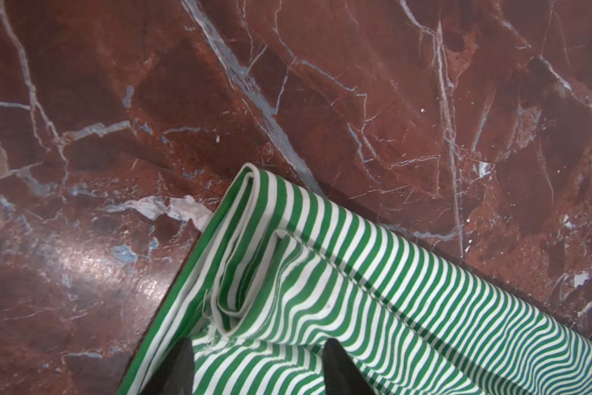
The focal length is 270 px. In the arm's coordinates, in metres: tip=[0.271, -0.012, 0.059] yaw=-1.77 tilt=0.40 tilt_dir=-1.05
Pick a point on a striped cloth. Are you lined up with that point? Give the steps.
Striped cloth: pixel (294, 275)
Spot straight below the gripper: (238, 305)
Gap right in the picture ≈ 0.025 m
Gap up in the picture ≈ 0.011 m
Picture right, in the arm's axes = (cos(yaw), sin(yaw)) = (cos(-1.77), sin(-1.77)) = (-0.198, -0.980)
Picture up, in the arm's axes = (-sin(yaw), cos(yaw)) = (0.980, -0.198)
Move = gap right × picture right + gap up × picture up = 0.025 × (-0.198, -0.980) + 0.011 × (0.980, -0.198) = (0.006, -0.027) m
Goal = tip + move = (0.271, -0.012) + (0.006, -0.027) = (0.277, -0.039) m
Distance to move = √(0.006² + (-0.027)²) = 0.028 m
Lined up (within 0.02 m)? 0.028 ≥ 0.02, so no
